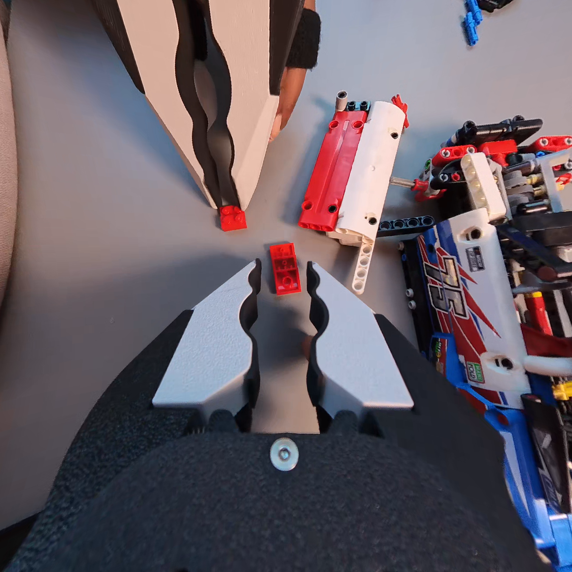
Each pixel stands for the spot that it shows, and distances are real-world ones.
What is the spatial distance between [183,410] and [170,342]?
27 millimetres

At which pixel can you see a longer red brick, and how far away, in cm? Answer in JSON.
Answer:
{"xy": [284, 269], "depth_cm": 15.6}

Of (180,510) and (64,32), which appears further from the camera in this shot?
(64,32)

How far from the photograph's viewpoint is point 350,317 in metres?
0.091

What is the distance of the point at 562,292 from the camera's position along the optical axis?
95mm

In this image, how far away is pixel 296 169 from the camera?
170 millimetres

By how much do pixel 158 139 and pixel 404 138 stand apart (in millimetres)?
177

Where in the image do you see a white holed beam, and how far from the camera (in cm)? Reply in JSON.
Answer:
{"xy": [362, 267], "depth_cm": 14.8}

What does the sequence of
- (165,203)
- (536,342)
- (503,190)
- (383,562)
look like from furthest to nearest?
1. (165,203)
2. (503,190)
3. (536,342)
4. (383,562)

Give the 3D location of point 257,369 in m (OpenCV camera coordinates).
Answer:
(-0.009, 0.027, 0.076)

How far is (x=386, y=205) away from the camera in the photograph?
0.556 ft

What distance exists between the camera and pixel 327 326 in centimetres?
8.7

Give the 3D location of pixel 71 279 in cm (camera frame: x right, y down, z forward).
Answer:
(-13.8, -0.4, 15.5)

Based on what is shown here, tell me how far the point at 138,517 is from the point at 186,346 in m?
0.043

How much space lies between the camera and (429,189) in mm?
152

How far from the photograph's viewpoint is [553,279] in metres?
0.098

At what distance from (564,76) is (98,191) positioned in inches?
14.14

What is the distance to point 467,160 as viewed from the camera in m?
0.133

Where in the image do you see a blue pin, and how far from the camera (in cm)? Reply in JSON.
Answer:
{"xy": [472, 23], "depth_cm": 18.4}

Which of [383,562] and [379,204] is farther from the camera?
[379,204]

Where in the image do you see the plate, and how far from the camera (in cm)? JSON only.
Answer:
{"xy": [233, 219], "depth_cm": 15.8}
